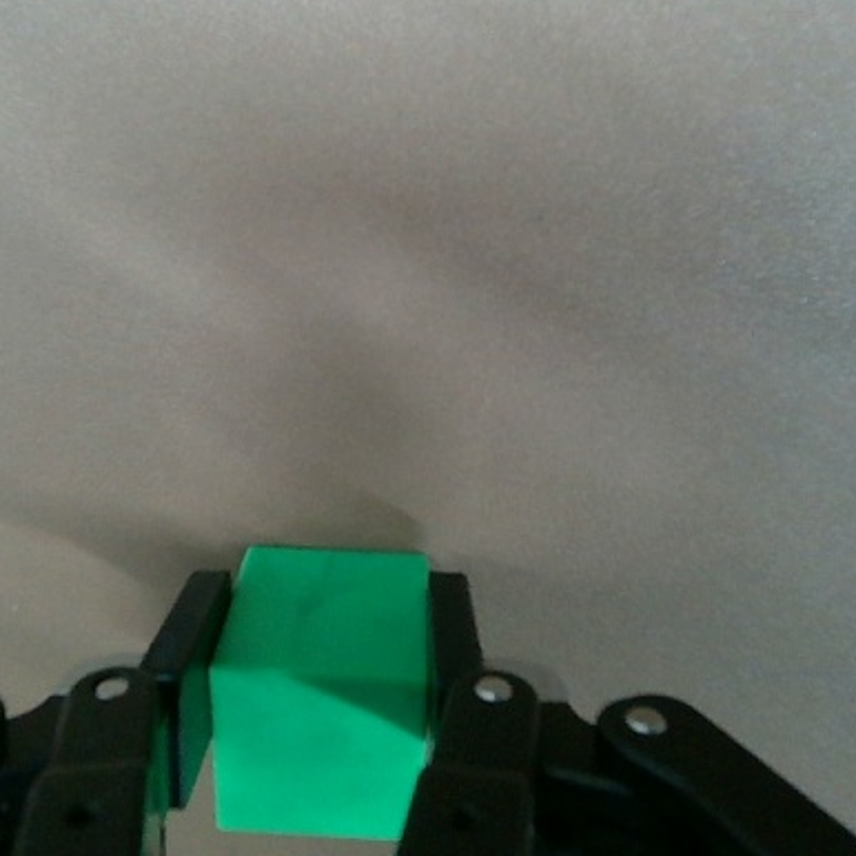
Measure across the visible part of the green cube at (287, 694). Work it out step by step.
Real size ≈ 3.3 cm
Edges: (209, 694), (429, 694)
Size in pixels = 429 − 209 = 220 px
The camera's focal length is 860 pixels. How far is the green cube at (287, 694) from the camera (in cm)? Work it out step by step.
Distance from the camera = focal length × real size ÷ size in pixels = 860 × 3.3 ÷ 220 = 12.9 cm
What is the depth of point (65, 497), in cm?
16.0
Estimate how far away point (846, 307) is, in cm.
13.3
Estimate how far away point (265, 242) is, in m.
0.139
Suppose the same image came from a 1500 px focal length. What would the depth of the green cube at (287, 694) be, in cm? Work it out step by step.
Distance from the camera = focal length × real size ÷ size in pixels = 1500 × 3.3 ÷ 220 = 22.5 cm
